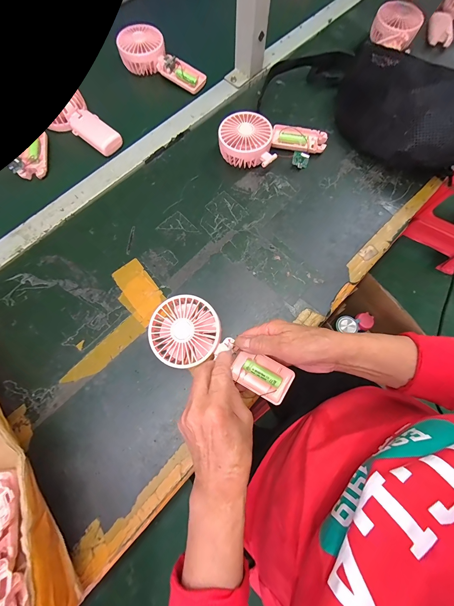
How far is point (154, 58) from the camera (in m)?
0.47
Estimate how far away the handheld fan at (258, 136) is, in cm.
44.0
